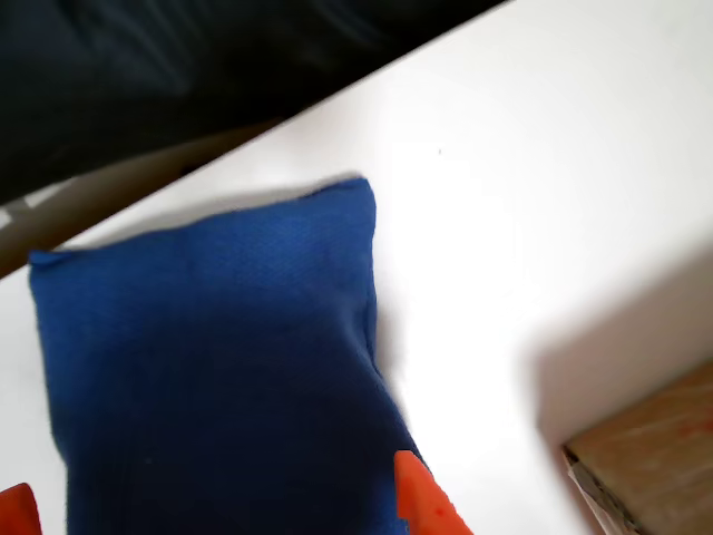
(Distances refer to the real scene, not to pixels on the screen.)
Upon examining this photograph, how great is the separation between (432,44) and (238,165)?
6.0cm

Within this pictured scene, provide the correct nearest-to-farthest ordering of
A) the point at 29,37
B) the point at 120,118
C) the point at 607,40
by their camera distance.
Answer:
the point at 607,40 < the point at 29,37 < the point at 120,118

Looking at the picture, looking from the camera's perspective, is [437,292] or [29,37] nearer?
[437,292]

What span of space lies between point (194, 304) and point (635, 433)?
4.70 inches

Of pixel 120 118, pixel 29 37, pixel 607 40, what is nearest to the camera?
pixel 607 40

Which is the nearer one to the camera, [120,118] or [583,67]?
[583,67]

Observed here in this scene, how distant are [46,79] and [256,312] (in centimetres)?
14.8

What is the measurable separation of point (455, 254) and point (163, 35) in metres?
0.17

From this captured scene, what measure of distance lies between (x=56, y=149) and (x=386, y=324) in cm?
18.6

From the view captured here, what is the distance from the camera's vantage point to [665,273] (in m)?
0.11

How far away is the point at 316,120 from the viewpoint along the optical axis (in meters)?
0.10

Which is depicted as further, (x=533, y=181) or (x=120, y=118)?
(x=120, y=118)

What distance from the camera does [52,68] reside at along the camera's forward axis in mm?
156

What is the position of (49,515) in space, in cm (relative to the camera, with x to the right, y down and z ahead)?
(-9.6, 7.6, 11.9)

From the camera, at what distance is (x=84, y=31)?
0.15m

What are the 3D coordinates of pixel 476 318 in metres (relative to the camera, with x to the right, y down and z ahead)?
(0.035, 0.013, 0.110)

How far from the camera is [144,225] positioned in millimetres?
106

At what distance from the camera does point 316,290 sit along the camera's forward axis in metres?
0.10

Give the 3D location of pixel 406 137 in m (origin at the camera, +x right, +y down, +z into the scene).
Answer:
(0.014, -0.037, 0.104)

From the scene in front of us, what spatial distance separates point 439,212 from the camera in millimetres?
106

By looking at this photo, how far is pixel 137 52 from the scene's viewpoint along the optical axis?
0.17 metres

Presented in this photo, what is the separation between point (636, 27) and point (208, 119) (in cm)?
18.7

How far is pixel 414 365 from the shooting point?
112mm
